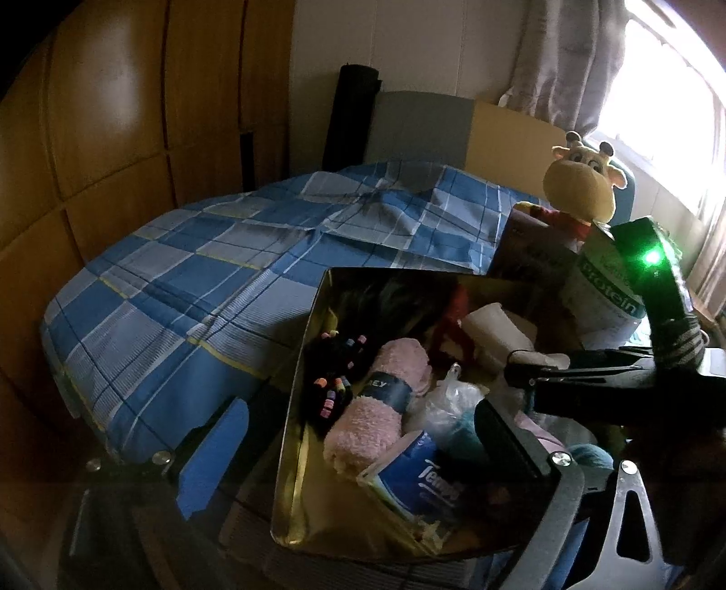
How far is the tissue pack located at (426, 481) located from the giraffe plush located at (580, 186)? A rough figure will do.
approx. 14 in
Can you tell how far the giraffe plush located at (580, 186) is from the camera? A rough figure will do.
approx. 9 in
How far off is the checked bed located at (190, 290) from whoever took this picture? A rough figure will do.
approx. 14 in
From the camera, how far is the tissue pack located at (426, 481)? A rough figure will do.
approx. 6 in
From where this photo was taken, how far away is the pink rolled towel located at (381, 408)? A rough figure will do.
approx. 8 in
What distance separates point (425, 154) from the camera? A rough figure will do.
approx. 34 in
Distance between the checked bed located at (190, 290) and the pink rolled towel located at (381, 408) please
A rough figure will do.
approx. 13 in
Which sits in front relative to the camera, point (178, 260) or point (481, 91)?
point (178, 260)
